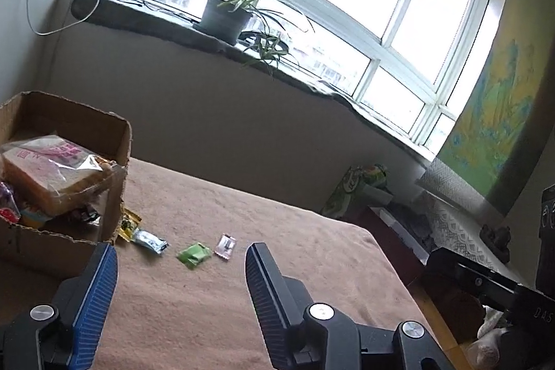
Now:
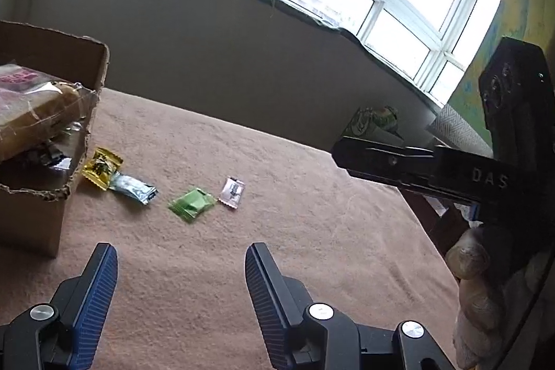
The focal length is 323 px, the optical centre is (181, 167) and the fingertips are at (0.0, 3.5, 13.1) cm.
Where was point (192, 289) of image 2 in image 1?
[192, 316]
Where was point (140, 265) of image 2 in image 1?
[155, 298]
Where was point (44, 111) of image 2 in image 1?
[88, 181]
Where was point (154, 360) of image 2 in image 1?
[164, 363]
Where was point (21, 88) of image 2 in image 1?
[69, 161]
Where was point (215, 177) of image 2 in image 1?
[213, 234]
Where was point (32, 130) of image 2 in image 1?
[80, 195]
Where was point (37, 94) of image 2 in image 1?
[84, 170]
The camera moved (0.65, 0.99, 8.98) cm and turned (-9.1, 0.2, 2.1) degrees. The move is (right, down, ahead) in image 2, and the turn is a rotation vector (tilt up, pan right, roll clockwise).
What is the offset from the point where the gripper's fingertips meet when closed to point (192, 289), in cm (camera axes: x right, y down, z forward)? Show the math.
In image 1: (192, 316)
Lens distortion: too large to triangulate
Estimated depth: about 22.0 cm
Right of the camera: about 0.7 cm
Down from the camera: about 8.7 cm
From the fingertips = (right, down, depth) - fingertips = (0.7, 8.7, 22.0) - (0.0, 3.5, 13.1) = (0.7, 5.2, 8.9) cm
Would the fingertips close on that exact spot? no
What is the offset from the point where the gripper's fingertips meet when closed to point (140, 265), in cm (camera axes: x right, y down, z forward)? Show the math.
In image 1: (155, 298)
Lens distortion: too large to triangulate
Estimated depth: about 22.0 cm
Right of the camera: about -2.9 cm
Down from the camera: about 7.0 cm
From the fingertips = (right, down, depth) - fingertips = (-2.9, 7.0, 22.0) - (0.0, 3.5, 13.1) = (-2.9, 3.5, 8.9) cm
Would the fingertips close on that exact spot? no
